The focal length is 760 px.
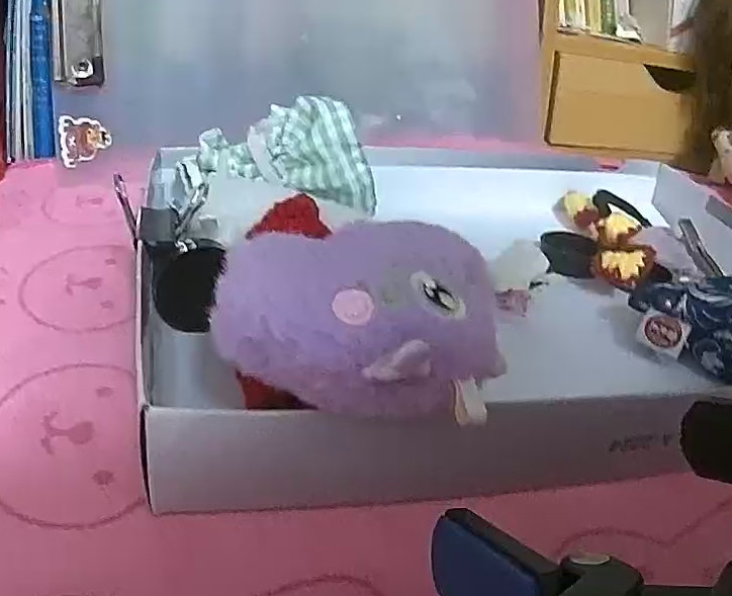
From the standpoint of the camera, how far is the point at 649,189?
43.8cm

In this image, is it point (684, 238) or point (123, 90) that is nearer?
point (684, 238)

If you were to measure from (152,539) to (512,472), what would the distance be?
100 millimetres

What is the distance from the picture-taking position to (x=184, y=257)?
10.40 inches

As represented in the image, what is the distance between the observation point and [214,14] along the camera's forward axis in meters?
0.430

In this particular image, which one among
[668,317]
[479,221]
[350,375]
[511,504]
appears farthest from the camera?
[479,221]

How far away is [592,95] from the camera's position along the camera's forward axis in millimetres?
537

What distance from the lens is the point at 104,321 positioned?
10.84 inches

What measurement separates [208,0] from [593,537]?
1.207 ft

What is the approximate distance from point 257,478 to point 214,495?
0.012 meters

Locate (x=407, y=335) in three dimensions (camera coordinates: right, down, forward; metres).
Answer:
(0.009, 0.008, 0.167)

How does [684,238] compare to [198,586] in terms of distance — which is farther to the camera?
[684,238]

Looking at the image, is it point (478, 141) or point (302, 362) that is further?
point (478, 141)

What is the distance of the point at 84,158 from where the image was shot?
408mm

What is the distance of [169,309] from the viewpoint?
0.265m

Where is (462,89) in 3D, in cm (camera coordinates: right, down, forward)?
(6.8, -13.8, 49.2)

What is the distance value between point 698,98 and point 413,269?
0.463 m

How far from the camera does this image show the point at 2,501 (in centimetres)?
18.4

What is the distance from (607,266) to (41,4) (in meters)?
0.344

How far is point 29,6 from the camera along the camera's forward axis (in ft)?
1.307

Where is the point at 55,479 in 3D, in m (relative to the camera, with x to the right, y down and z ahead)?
(-0.086, 0.051, 0.195)

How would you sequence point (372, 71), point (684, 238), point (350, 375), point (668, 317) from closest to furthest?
1. point (350, 375)
2. point (668, 317)
3. point (684, 238)
4. point (372, 71)

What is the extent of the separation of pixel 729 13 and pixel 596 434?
0.434m
